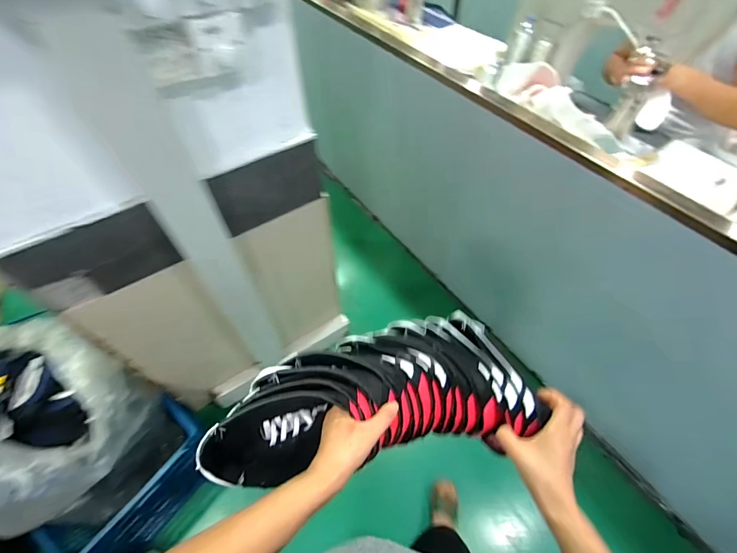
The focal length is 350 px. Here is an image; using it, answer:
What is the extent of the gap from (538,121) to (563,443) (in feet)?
2.696

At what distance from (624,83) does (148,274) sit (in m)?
1.535

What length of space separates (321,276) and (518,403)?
907mm

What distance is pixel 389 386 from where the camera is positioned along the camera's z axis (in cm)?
45.7

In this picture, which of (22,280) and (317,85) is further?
(317,85)

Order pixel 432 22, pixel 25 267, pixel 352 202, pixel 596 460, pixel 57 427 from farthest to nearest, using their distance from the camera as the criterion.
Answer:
pixel 352 202, pixel 432 22, pixel 596 460, pixel 57 427, pixel 25 267

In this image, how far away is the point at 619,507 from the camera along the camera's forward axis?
134.0cm

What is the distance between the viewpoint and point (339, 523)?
1.243m

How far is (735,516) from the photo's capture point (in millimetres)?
1236

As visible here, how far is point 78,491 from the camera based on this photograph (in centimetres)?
88.8

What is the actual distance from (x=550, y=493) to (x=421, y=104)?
4.056 ft

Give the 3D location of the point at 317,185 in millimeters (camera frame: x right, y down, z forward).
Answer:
(-138, -246, 956)

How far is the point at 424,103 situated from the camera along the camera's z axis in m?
1.264

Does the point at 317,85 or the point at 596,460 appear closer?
the point at 596,460

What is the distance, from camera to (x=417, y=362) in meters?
0.488

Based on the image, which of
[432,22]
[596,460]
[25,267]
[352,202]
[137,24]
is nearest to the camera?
[137,24]

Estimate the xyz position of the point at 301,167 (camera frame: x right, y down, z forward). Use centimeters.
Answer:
(-16.7, -27.0, 87.4)

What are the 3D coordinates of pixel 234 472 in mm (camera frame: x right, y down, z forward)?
(-174, 255, 457)

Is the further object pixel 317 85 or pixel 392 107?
pixel 317 85

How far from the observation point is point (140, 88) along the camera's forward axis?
0.577 meters

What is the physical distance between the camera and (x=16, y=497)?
807 millimetres

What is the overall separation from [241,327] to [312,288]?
0.278 m

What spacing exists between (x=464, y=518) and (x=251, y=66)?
57.78 inches
